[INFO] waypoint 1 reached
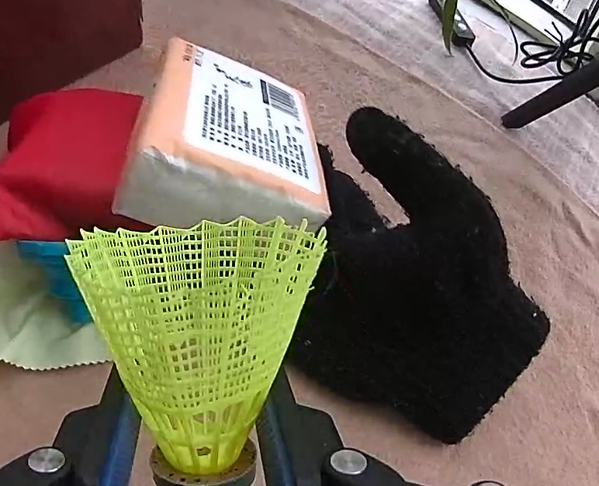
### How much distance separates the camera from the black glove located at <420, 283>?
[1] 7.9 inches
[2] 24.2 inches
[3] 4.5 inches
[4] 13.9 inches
1

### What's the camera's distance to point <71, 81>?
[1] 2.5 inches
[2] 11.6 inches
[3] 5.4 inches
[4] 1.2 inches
2

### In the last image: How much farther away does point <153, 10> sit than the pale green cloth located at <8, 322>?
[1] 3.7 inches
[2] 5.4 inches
2

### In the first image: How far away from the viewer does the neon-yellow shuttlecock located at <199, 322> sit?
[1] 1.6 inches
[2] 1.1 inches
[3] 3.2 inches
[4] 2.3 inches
3

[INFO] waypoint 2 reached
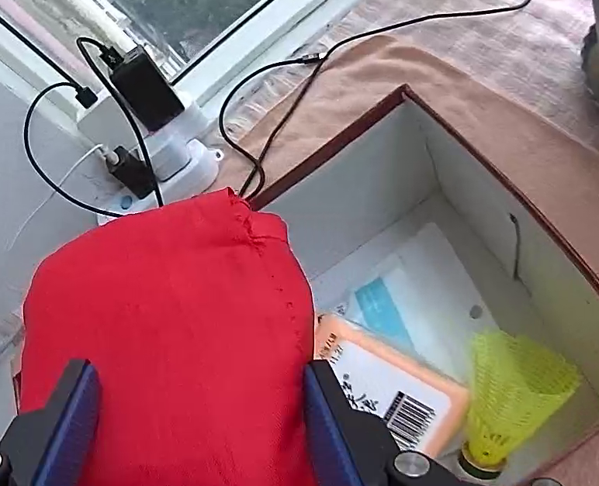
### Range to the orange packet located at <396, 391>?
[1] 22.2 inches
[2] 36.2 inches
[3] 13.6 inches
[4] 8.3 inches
4

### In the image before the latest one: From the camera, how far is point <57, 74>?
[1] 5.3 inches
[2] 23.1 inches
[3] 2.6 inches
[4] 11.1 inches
4

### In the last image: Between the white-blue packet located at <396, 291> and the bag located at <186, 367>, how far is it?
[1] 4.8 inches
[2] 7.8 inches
2

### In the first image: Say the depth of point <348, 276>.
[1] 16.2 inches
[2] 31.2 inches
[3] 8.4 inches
3

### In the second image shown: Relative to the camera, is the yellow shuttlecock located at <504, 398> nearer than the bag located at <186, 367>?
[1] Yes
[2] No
2

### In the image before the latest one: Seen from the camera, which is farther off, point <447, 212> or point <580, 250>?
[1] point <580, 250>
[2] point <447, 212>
1

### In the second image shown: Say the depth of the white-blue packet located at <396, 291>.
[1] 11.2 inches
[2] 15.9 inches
1

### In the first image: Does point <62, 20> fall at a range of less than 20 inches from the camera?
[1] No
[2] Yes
2

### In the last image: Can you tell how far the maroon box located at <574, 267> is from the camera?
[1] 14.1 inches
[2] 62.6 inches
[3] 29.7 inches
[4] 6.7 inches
4

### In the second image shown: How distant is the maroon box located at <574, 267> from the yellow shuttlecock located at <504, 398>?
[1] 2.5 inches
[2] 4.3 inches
1

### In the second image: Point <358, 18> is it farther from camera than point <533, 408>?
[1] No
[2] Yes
2

